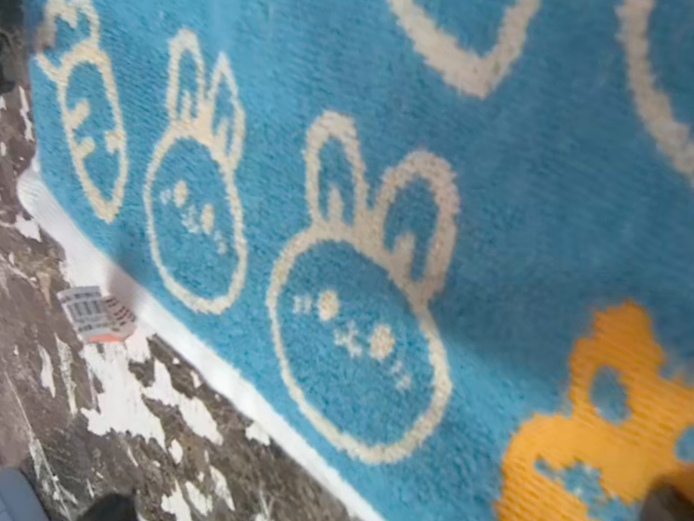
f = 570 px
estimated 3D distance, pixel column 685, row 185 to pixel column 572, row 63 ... 2.4 cm
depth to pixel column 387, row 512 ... 14.1 cm
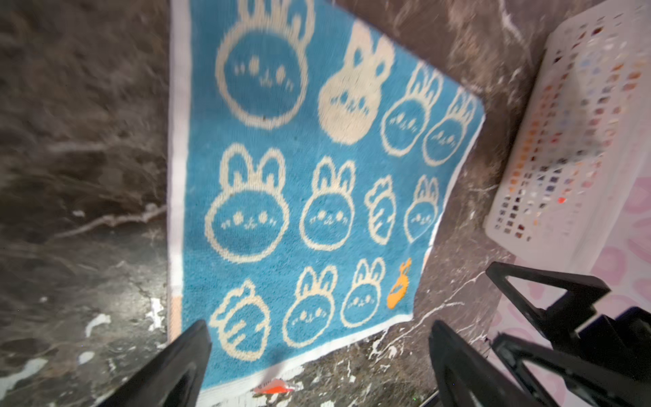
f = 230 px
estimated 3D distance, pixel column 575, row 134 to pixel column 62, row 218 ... 45.1 cm
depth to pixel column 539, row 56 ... 30.5 cm
